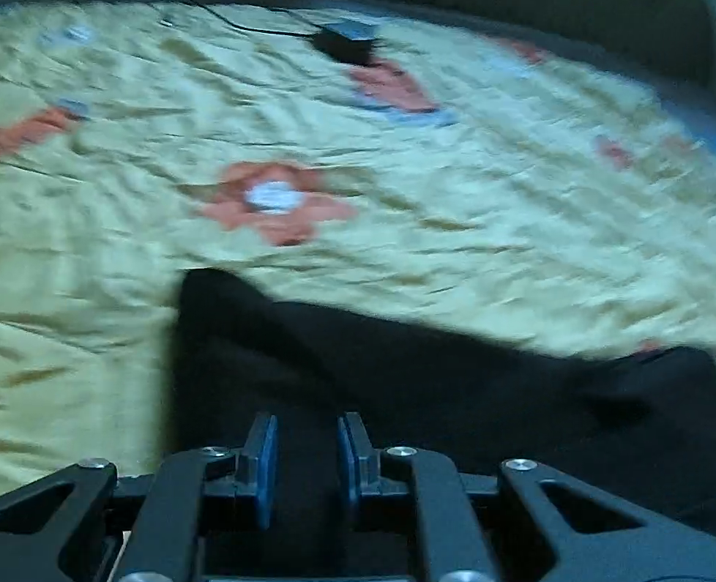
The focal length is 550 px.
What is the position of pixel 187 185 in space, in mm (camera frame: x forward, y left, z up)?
(335, 108, 68)

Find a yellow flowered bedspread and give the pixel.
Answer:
[20,261]

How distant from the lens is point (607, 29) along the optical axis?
4.618 ft

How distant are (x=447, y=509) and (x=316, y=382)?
0.134m

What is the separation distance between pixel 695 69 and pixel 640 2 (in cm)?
48.4

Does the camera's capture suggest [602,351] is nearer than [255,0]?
Yes

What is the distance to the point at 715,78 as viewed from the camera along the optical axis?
173.1cm

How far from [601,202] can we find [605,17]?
4.190 ft

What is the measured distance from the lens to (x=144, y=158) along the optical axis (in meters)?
0.348

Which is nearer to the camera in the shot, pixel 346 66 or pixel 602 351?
pixel 602 351

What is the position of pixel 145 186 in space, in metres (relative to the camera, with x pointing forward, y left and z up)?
(0.324, 0.134, 0.067)

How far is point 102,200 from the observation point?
0.303m

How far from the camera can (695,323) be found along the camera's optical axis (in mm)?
364

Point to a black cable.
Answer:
(265,31)

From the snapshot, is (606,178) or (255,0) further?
(255,0)

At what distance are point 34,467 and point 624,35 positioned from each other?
5.992ft

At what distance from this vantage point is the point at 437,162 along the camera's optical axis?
17.39 inches

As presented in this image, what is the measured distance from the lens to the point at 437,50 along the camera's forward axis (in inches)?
27.92

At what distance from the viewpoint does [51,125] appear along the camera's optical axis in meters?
0.356
